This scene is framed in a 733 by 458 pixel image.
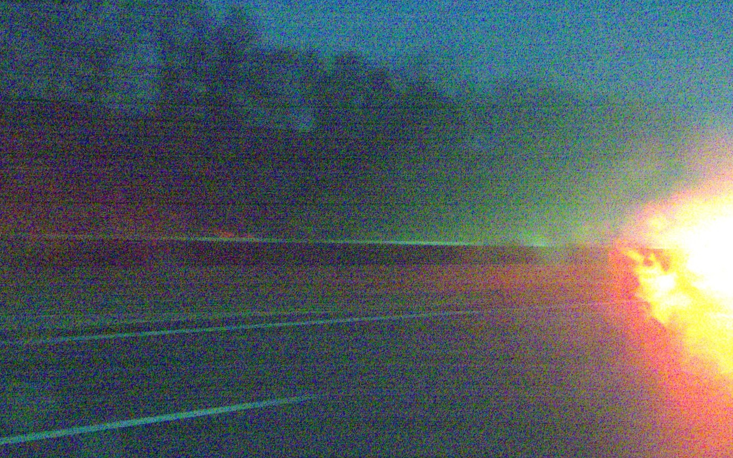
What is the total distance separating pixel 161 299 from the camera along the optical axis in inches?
361

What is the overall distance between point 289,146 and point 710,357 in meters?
50.3

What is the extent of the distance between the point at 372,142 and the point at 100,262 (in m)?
47.1

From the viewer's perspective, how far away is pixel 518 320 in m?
8.87

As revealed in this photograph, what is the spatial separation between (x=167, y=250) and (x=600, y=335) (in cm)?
786

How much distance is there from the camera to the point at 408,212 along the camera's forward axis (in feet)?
141

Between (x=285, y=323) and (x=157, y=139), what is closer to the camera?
(x=285, y=323)

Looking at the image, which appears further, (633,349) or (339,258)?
(339,258)

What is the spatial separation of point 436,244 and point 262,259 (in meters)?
4.98

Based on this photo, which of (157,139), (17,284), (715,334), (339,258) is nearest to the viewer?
(715,334)

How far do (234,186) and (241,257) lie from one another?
2743cm

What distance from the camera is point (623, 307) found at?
35.8ft

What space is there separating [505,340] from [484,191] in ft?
147

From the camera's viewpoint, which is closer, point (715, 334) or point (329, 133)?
point (715, 334)

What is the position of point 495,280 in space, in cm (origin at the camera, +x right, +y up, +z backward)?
(327, -125, -1245)

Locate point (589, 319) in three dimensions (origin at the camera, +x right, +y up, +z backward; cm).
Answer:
(409, -160, -889)

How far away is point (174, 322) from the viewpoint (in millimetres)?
8578

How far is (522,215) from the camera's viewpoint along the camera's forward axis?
4825 cm

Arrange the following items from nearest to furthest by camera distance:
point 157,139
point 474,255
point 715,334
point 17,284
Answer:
point 715,334
point 17,284
point 474,255
point 157,139

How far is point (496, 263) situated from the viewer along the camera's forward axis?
495 inches

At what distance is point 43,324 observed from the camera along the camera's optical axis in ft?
27.2

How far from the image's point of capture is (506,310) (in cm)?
1050

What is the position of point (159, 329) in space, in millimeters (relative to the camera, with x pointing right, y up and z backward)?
(-3158, -1489, -7910)
